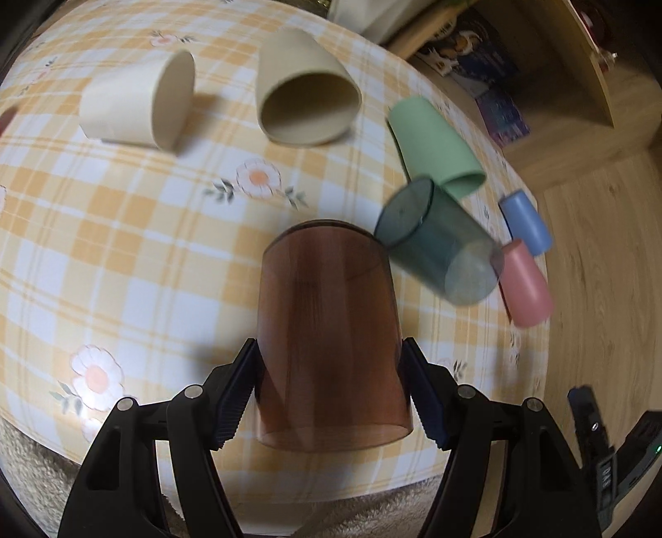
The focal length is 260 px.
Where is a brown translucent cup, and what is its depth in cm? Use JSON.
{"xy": [329, 391], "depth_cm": 7.7}
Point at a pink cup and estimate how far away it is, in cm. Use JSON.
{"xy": [525, 290], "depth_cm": 25.3}
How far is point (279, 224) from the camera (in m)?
0.162
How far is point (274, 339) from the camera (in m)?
0.094
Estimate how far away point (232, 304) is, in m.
0.139
